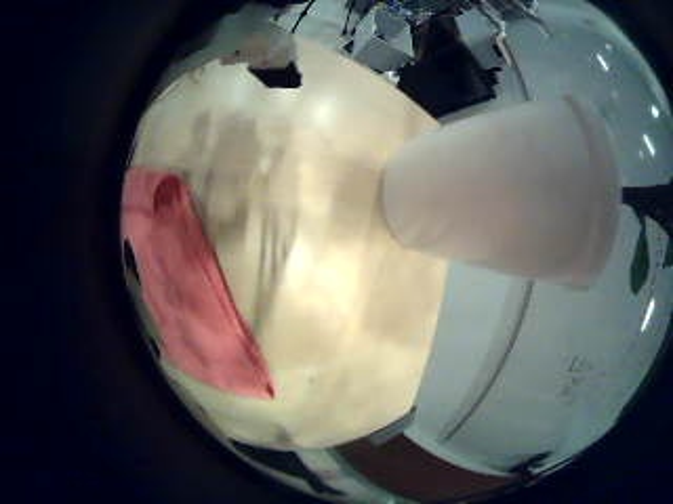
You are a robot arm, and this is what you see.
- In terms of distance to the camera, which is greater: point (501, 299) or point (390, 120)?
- As for point (501, 299) and point (390, 120), the farther away is point (501, 299).
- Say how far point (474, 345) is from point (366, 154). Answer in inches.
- A string stretched from point (474, 345) to point (366, 154) would measure 35.1 inches.
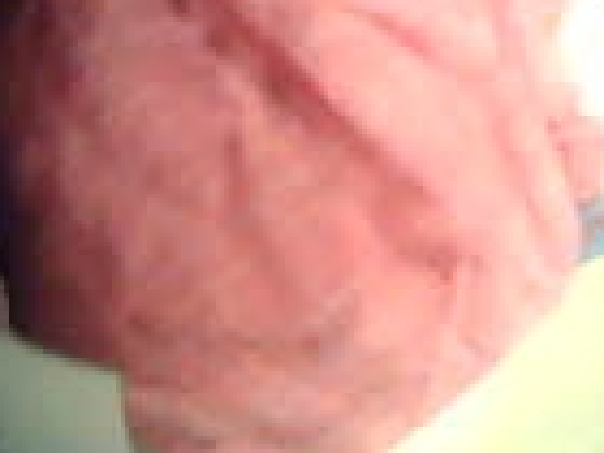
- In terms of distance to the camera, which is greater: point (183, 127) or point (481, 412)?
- As for point (183, 127) and point (481, 412), the farther away is point (481, 412).
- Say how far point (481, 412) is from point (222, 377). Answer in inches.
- A string stretched from point (481, 412) to point (222, 377) would measure 6.1 inches.
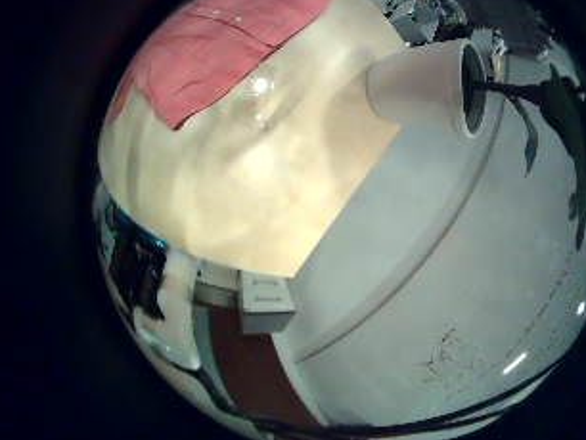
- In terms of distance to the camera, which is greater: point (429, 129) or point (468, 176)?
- As for point (429, 129) and point (468, 176), the farther away is point (429, 129).
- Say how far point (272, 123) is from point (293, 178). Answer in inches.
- A string stretched from point (272, 123) to point (293, 178) would measure 4.7 inches.
